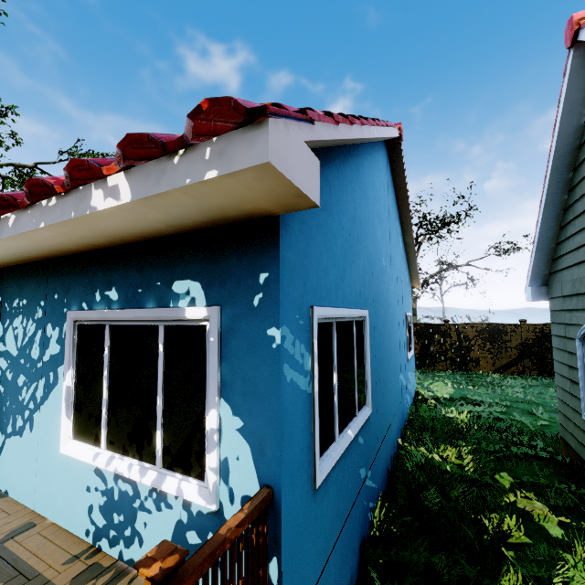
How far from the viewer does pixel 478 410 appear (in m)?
8.71

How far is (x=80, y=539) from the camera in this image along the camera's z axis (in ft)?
8.82

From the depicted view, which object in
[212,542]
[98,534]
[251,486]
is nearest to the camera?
[212,542]

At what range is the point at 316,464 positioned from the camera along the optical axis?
227 cm

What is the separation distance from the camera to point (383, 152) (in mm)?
6230

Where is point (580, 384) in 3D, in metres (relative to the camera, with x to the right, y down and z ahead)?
(4.77, 1.52, 4.84)

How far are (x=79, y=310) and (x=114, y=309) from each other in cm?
59

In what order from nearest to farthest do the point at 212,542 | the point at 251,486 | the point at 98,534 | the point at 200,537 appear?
1. the point at 212,542
2. the point at 251,486
3. the point at 200,537
4. the point at 98,534

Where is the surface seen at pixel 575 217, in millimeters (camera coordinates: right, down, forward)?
(4662, -1243, 4820)

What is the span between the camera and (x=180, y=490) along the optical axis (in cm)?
217

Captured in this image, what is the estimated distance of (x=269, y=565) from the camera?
1.83 metres

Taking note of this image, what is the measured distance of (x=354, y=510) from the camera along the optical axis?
3180 mm

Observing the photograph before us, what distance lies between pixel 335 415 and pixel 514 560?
286 centimetres

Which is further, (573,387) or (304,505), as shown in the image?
(573,387)

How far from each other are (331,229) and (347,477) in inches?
101

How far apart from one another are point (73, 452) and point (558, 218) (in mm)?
7954

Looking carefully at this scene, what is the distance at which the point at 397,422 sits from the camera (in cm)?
621

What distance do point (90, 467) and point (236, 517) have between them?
1.98 m

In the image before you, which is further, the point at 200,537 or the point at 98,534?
the point at 98,534

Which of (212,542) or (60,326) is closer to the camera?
(212,542)

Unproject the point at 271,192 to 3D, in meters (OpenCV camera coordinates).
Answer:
(-0.11, -0.55, 1.60)

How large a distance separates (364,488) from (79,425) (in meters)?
3.25

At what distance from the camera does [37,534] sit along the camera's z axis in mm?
2764
